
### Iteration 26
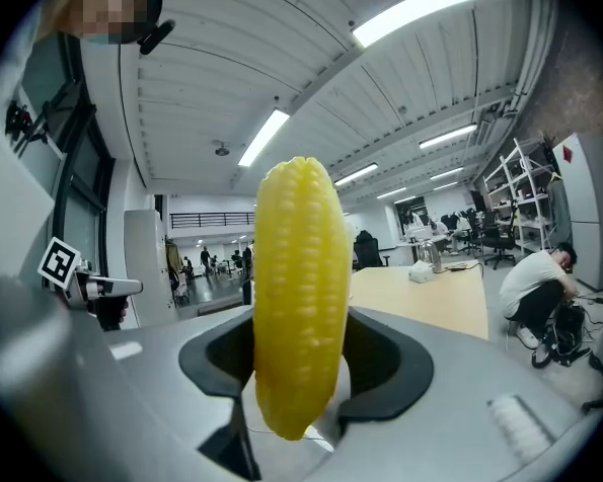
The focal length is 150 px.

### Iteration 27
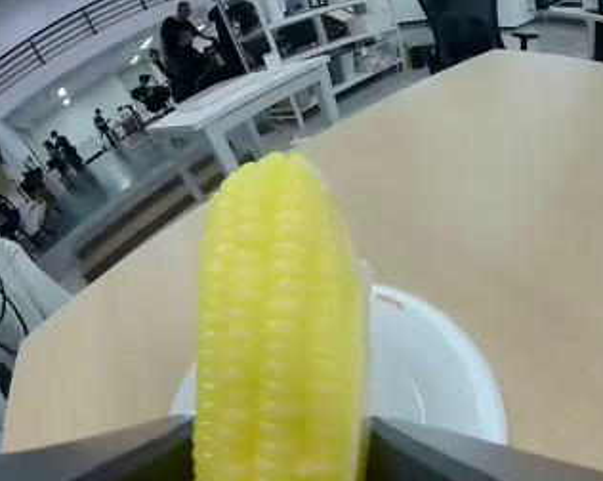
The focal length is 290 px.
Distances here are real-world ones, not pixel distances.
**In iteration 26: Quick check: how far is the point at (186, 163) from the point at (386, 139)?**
Looks like 3.8 m.

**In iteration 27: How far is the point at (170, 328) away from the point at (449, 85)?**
I get 0.5 m.

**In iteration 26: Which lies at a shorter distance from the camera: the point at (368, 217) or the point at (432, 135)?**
The point at (432, 135) is in front.

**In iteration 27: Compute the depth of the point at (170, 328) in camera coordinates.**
Somewhere near 0.2 m.

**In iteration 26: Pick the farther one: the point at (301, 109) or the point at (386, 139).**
The point at (386, 139) is the farther one.

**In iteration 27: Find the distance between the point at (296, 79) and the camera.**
1.0 m.

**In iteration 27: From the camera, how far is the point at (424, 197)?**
The point at (424, 197) sits about 0.2 m away.

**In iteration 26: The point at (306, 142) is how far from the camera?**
The camera is 2.4 m from the point at (306, 142).

